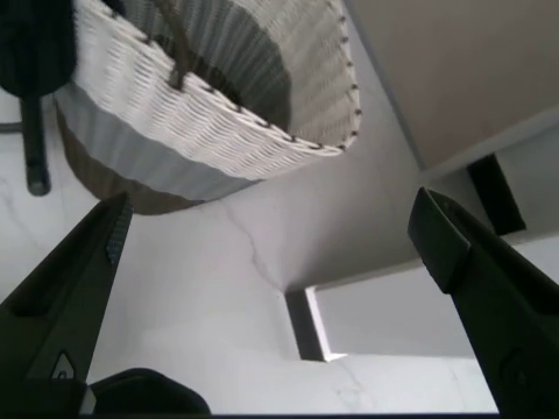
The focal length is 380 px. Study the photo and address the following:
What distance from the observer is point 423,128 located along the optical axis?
1.178 meters

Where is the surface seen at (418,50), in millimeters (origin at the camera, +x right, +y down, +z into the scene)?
(401, -462, 1133)

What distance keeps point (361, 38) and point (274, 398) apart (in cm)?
110.2

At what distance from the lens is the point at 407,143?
47.61 inches

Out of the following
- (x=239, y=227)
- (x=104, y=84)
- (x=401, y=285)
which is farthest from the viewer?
(x=239, y=227)

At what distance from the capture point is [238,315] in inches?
30.86

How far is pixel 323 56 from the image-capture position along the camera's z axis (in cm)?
54.7

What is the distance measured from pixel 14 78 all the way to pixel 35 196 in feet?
1.174

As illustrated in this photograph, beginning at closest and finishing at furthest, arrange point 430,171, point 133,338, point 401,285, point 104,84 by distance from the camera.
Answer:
point 104,84
point 401,285
point 133,338
point 430,171

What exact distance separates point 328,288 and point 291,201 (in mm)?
268

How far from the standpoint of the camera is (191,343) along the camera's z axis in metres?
0.725

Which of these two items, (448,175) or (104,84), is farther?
(448,175)

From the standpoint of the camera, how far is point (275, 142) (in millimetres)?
419

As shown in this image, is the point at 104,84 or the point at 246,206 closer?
the point at 104,84

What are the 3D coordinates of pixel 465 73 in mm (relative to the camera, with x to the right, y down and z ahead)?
(493, -363, 1053)

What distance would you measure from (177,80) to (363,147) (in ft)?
2.689

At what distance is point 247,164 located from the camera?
487mm

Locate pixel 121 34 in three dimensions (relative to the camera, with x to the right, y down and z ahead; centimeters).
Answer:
(-15.2, -16.9, 35.0)

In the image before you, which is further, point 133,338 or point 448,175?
point 448,175

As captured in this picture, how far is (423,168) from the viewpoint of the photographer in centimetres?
120.1

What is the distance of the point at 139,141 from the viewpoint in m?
0.487

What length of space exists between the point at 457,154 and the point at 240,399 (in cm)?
87.5

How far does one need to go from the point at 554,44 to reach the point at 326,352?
83.8cm
